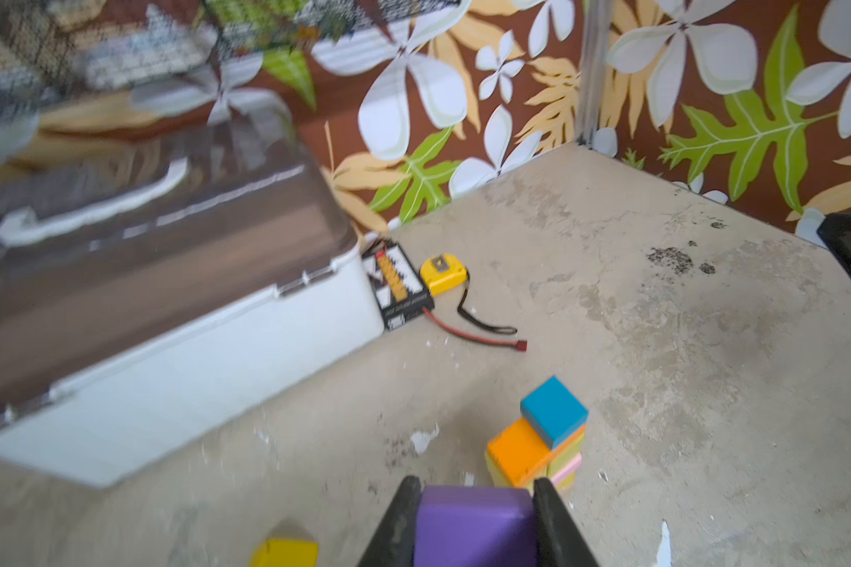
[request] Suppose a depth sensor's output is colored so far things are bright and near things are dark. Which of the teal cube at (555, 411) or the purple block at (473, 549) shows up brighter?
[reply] The teal cube.
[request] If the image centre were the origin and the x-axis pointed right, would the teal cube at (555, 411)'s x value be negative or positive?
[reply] Positive.
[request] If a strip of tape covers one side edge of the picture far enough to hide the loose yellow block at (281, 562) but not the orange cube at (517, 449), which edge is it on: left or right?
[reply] Left.
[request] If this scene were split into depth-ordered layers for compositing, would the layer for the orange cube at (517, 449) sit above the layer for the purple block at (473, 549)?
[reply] No.
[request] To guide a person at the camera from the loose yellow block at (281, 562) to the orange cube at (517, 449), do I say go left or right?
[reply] Right.
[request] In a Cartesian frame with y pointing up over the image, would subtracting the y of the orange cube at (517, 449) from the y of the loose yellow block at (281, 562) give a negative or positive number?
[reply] Negative.
